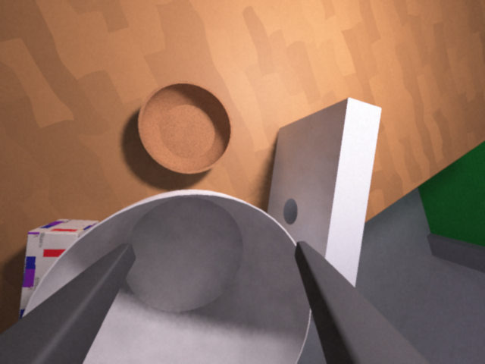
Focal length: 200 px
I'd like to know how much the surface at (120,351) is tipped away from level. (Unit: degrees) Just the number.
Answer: 82
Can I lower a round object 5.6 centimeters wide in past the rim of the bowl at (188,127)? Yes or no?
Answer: yes
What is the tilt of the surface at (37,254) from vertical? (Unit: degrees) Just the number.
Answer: 90
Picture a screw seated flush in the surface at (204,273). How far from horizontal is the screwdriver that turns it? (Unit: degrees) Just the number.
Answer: 90
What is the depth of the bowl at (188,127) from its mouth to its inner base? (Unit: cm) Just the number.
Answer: 2.8
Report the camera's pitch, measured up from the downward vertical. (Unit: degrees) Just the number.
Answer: 17
